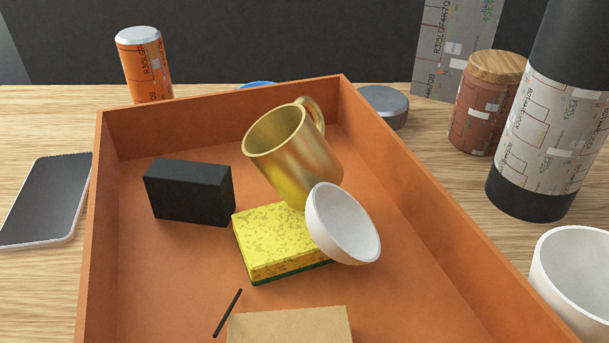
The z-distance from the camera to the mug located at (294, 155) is three hundred sixty-six millimetres.
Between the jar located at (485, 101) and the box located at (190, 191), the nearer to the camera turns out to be the box.
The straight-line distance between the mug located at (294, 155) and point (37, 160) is three hundred fifty-three millimetres.
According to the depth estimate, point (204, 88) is six hundred eighty-one millimetres from the camera.
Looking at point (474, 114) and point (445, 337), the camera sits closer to point (445, 337).
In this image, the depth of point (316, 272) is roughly three hundred ninety-four millimetres.
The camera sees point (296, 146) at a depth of three hundred sixty-three millimetres.
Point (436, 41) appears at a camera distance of six hundred three millimetres.
